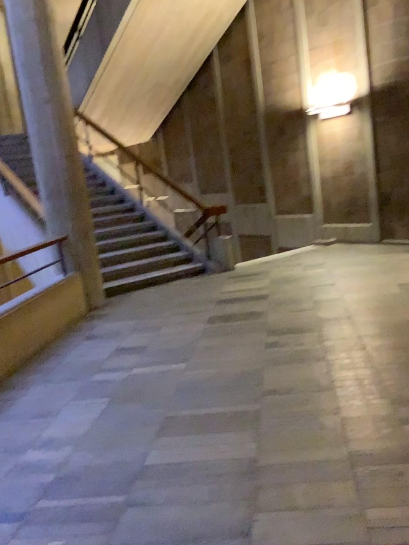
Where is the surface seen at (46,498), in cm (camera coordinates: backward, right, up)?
(-290, -75, -107)

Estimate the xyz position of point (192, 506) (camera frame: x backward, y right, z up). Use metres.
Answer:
(-2.65, -0.05, -1.02)

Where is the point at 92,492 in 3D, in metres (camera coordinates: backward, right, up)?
(-2.90, -0.53, -1.05)

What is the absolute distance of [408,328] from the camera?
467 centimetres

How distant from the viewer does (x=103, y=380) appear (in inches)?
175

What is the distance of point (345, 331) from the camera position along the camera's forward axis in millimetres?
4788

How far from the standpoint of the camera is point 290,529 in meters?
2.39

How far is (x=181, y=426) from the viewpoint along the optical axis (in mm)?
3499

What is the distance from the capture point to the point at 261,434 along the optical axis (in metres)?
3.26

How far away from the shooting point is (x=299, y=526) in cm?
240

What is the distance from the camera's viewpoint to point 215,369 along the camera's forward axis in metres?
4.34

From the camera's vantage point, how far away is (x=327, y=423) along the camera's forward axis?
10.8 feet
